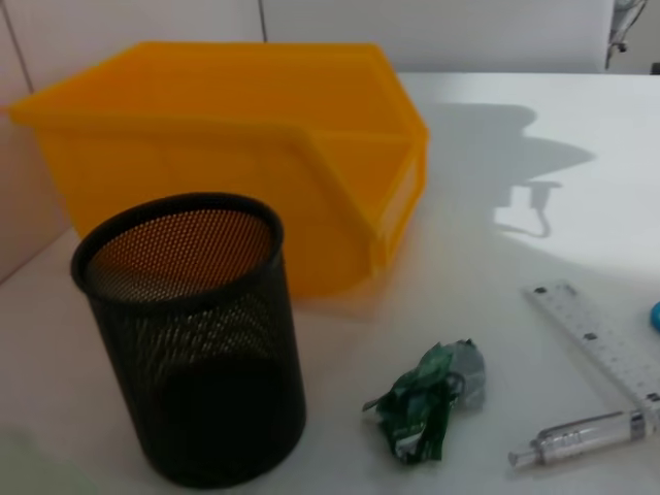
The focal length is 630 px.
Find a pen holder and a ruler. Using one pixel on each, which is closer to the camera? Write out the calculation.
Pen holder: at (191, 341), depth ≈ 23.0 cm
Ruler: at (598, 334), depth ≈ 33.1 cm
Depths: 23.0 < 33.1
Closer: pen holder
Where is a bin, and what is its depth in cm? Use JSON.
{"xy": [238, 144], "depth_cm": 32.5}
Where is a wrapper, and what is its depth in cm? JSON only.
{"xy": [423, 403], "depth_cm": 27.9}
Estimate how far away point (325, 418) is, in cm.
29.9
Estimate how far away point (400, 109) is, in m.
0.418
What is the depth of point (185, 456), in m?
0.262
